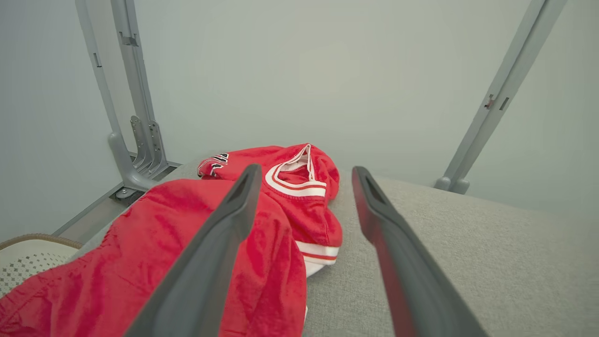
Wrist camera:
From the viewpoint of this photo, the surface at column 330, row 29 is 52.3 centimetres away.
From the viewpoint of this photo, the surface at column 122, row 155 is 64.9 centimetres away.
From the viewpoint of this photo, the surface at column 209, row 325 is 5.9 centimetres away.
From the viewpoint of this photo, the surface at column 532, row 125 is 55.4 centimetres away.
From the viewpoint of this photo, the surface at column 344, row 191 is 34.6 centimetres away.
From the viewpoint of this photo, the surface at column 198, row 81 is 64.0 centimetres away.
